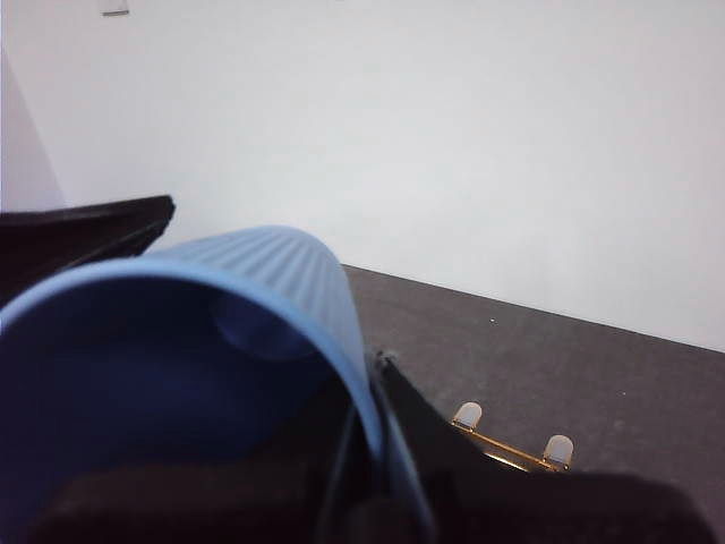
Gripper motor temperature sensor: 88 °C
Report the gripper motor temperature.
The gripper motor temperature is 88 °C.
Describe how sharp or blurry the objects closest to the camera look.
The objects closest to the camera look blurry and out of focus.
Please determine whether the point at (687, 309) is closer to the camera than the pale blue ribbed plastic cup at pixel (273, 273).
no
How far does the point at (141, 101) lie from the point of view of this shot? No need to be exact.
About 40 inches from the camera.
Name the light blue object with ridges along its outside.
A plastic cup.
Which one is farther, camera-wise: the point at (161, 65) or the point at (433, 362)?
I think the point at (161, 65).
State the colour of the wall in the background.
The wall is white.
